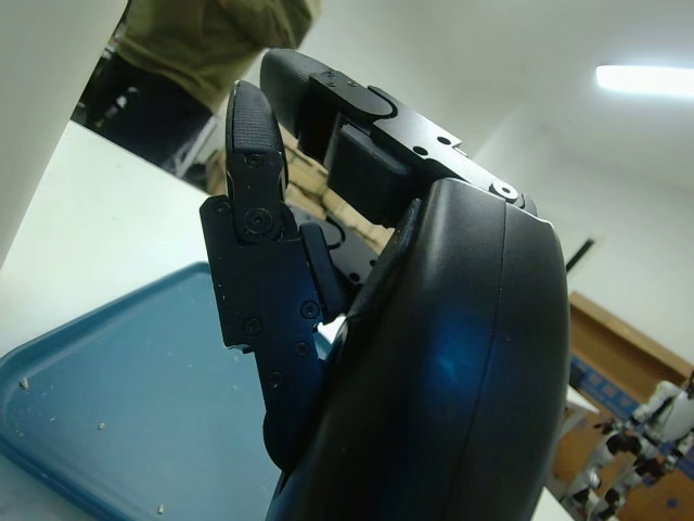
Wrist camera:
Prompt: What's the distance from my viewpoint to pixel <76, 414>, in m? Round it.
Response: Looks like 0.15 metres.

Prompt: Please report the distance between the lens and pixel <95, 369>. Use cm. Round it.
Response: It's roughly 18 centimetres from the lens.

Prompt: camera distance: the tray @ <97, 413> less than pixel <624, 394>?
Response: Yes

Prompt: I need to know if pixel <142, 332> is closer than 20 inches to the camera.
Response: Yes

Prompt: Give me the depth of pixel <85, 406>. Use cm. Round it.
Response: Close to 16 centimetres.

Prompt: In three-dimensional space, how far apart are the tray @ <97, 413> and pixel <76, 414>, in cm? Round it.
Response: About 1 centimetre apart.

